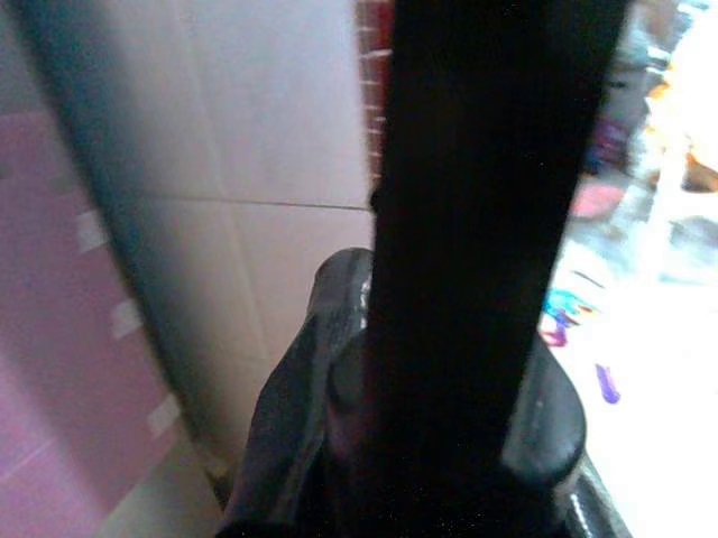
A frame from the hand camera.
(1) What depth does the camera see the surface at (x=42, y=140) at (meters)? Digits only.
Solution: 0.413
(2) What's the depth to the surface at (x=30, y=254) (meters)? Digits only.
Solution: 0.409
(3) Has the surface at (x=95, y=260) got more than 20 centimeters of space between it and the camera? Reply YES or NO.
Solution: YES.
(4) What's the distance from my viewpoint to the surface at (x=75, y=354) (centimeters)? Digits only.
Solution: 45.2
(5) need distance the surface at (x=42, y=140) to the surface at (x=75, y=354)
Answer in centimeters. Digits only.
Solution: 20.6
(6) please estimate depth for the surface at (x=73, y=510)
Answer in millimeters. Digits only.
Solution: 463
